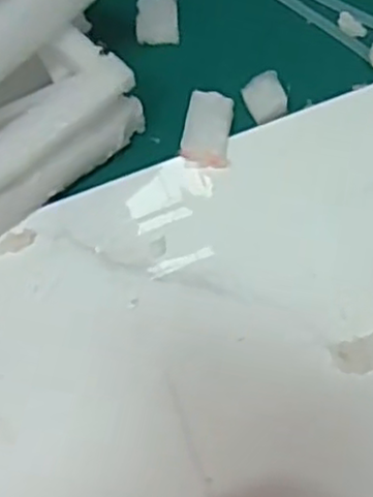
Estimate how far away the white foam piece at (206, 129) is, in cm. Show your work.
Opposite edges: (212, 91), (201, 166)
Real span: about 5.0 cm
Apparent span = sqrt((212 - 201)^2 + (166 - 91)^2) = 76 px
Focal length: about 720 px
Distance from the camera = focal length * real span / apparent span = 720 * 5.0 / 76 = 47.4 cm
